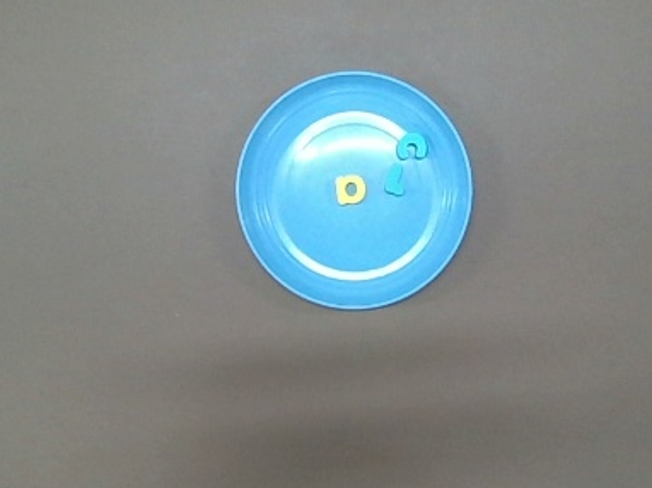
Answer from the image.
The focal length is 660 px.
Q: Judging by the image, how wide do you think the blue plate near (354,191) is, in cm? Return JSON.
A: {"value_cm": 19.8}
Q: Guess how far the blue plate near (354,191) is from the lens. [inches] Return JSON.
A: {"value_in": 22.5}
